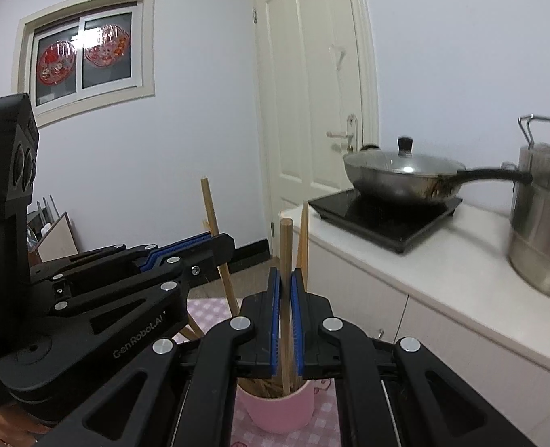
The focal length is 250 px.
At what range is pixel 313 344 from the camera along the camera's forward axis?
74 millimetres

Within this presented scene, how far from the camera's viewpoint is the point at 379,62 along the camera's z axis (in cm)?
71.9

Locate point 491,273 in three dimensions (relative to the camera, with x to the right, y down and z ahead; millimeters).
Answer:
(385, 96, 315)

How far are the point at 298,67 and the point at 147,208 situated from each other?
1.211 m

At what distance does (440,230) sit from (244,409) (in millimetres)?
528

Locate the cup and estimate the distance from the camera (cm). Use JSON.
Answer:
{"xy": [281, 411], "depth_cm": 18.1}

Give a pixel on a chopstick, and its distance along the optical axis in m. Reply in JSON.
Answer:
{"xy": [285, 249], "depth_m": 0.116}

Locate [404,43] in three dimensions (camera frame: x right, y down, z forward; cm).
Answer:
(43.5, -60.4, 59.6)

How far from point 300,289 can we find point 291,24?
55.91 inches

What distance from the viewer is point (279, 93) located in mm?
1305

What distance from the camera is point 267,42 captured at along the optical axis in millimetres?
1236

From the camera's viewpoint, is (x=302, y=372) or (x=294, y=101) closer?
(x=302, y=372)

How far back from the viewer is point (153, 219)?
1.476 m

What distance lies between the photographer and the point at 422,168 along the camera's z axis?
0.461 meters

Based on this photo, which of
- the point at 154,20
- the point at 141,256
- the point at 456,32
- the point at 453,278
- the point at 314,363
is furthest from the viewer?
the point at 154,20

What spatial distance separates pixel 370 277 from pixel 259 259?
4.972 feet

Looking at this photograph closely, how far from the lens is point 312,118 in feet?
3.749

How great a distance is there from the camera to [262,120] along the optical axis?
5.050 ft

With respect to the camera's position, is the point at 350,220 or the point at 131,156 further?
the point at 131,156
